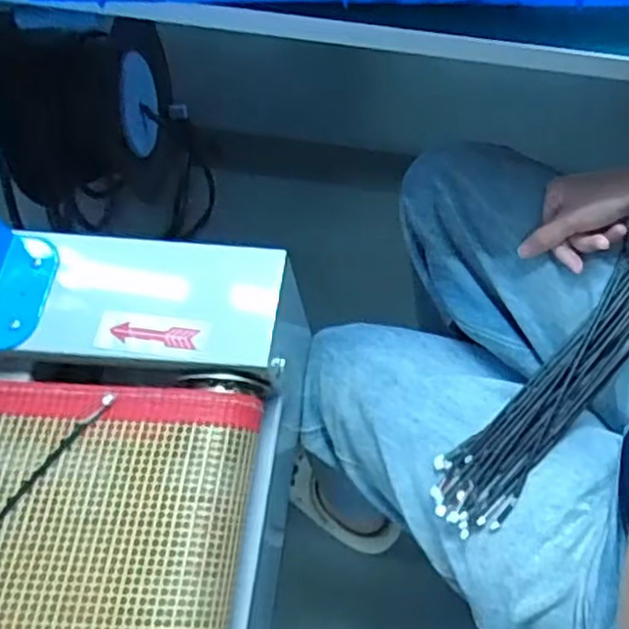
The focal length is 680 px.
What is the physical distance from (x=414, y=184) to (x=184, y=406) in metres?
0.266

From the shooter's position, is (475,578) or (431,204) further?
(431,204)

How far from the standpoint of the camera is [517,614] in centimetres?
48.5

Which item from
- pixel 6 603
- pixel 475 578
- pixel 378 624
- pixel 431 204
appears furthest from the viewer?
pixel 378 624

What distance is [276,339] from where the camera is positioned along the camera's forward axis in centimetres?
62.9

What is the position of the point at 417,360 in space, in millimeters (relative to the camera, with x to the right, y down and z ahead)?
(90, 37, 581)

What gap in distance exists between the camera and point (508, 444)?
1.677 ft

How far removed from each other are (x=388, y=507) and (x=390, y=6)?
406mm

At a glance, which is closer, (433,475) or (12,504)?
(12,504)

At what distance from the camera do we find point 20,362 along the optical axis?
50.7cm

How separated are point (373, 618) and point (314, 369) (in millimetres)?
495

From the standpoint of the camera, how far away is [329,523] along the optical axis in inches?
38.11

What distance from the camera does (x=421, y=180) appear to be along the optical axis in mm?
578

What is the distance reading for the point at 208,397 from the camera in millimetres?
469

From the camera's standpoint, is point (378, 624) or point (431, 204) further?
point (378, 624)

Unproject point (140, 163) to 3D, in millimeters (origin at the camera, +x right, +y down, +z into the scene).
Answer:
(-262, -239, 1088)

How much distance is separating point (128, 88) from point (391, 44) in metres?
0.704

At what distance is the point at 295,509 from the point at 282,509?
21 millimetres

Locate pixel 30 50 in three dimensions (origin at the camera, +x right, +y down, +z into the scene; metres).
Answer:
(-0.379, -0.364, 0.958)

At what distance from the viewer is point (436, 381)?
0.559 m

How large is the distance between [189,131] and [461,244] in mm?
729

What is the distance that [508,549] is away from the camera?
49.4 centimetres

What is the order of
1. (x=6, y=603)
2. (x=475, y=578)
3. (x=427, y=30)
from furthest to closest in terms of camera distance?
1. (x=475, y=578)
2. (x=6, y=603)
3. (x=427, y=30)
